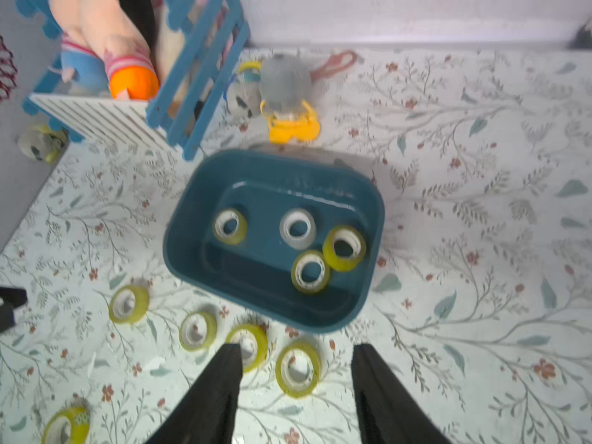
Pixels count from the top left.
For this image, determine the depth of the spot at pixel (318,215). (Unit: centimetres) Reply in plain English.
The spot at pixel (318,215) appears at a camera distance of 33.4 cm.
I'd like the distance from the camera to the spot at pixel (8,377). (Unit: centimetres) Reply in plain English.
The distance from the camera to the spot at pixel (8,377) comes out to 36.6 cm.
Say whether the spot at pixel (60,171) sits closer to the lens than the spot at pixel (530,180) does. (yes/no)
no
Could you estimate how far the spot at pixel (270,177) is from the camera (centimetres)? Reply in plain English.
From the viewpoint of this photo, the spot at pixel (270,177) is 35.3 cm away.
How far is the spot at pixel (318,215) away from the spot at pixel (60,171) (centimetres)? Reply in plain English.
The estimated distance from the spot at pixel (60,171) to the spot at pixel (318,215) is 54.0 cm.
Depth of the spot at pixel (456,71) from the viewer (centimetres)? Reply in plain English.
From where the picture was taken, the spot at pixel (456,71) is about 36.5 cm away.
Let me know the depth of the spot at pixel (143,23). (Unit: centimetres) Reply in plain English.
Measured from the camera, the spot at pixel (143,23) is 36.9 cm away.
